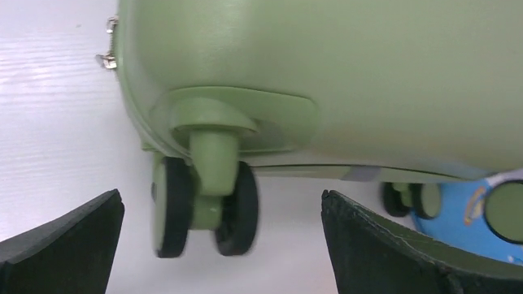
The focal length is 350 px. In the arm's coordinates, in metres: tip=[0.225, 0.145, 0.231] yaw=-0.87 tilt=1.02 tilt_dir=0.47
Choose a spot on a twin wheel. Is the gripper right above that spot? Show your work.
Twin wheel: at (189, 211)
Going straight down, the gripper lands at: (206, 196)
Offset right in the image ≈ -0.008 m
Offset up in the image ≈ -0.008 m
Image right, in the arm's axes = (cos(yaw), sin(yaw)) = (cos(-0.87), sin(-0.87)) = (0.645, -0.764)
Image up, in the arm's axes = (-sin(yaw), cos(yaw)) = (0.764, 0.645)
Move = offset right × image right + offset up × image up = -0.008 × (0.645, -0.764) + (-0.008) × (0.764, 0.645) = (-0.011, 0.001) m
Goal = tip + move = (0.225, 0.145) + (-0.011, 0.001) = (0.214, 0.146) m
Distance to move = √((-0.011)² + 0.001²) = 0.011 m
Lined up (within 0.02 m)? 0.011 < 0.02, so yes
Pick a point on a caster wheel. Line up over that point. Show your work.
Caster wheel: at (234, 234)
Going straight down, the gripper lands at: (206, 196)
Offset right in the image ≈ 0.017 m
Offset up in the image ≈ -0.019 m
Image right, in the arm's axes = (cos(yaw), sin(yaw)) = (cos(-0.87), sin(-0.87)) = (0.645, -0.764)
Image up, in the arm's axes = (-sin(yaw), cos(yaw)) = (0.764, 0.645)
Move = offset right × image right + offset up × image up = 0.017 × (0.645, -0.764) + (-0.019) × (0.764, 0.645) = (-0.004, -0.025) m
Goal = tip + move = (0.225, 0.145) + (-0.004, -0.025) = (0.221, 0.120) m
Distance to move = √((-0.004)² + (-0.025)²) = 0.025 m
Lined up already (within 0.02 m)? 0.025 ≥ 0.02, so no
